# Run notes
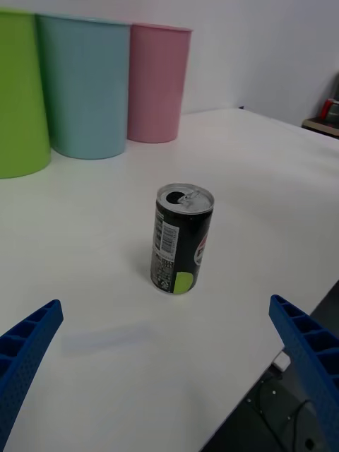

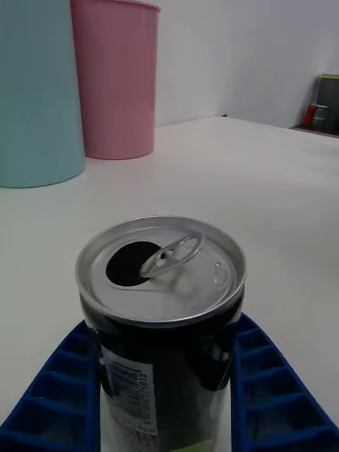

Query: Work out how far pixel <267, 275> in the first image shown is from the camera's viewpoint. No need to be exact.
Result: 32 cm
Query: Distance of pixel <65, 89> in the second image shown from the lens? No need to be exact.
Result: 35 cm
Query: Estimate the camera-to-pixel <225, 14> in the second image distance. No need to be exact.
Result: 73 cm
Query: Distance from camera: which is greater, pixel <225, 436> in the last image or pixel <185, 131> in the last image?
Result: Pixel <185, 131> in the last image
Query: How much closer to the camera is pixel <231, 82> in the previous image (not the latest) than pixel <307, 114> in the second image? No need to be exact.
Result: 50 cm
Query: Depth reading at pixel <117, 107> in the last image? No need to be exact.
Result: 44 cm
